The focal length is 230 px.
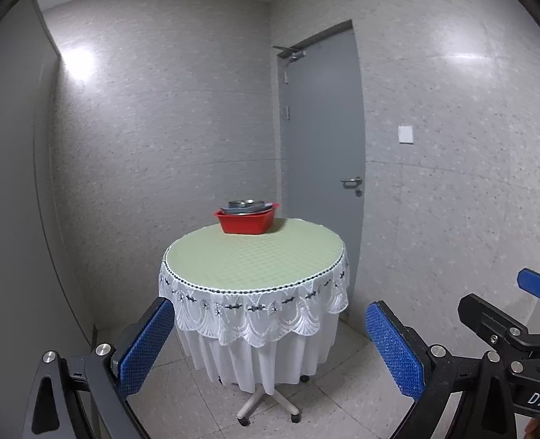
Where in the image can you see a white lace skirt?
(257, 320)

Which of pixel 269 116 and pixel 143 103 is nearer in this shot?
pixel 143 103

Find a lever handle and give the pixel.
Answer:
[355, 180]

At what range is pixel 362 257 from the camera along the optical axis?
142.6cm

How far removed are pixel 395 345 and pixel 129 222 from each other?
1657 mm

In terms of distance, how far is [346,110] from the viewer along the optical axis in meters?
1.287

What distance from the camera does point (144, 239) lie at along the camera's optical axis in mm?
1464

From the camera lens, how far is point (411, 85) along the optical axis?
845mm

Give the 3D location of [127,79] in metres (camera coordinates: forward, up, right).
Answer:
(1.106, 0.968, -0.958)

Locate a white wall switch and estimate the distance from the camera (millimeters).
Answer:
[405, 134], 977 millimeters

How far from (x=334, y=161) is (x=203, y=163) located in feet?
3.082

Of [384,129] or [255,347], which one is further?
[384,129]

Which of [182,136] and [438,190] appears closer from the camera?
[438,190]

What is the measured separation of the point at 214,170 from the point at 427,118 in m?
1.451

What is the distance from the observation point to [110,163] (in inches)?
47.47

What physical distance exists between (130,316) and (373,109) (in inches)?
89.44

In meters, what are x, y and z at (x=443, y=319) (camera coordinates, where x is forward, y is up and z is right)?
(0.935, -0.559, 1.006)

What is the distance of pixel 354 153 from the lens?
4.399 ft

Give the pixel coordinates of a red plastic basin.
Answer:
(247,222)

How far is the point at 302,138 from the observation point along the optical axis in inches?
67.00

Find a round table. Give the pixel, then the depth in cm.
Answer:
(253,257), 72.9 cm

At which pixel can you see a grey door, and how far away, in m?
[324, 124], 1.489 m

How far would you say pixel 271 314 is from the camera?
0.524 meters
